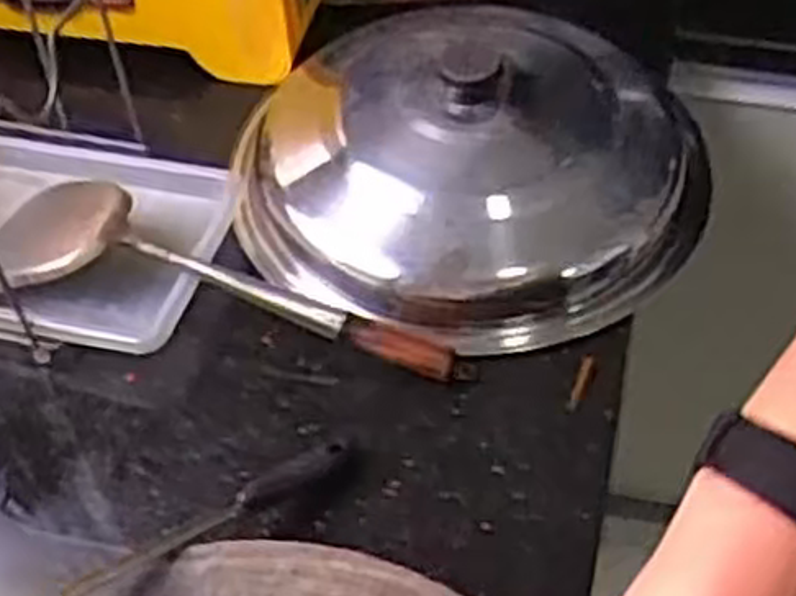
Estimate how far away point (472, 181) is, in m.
0.75
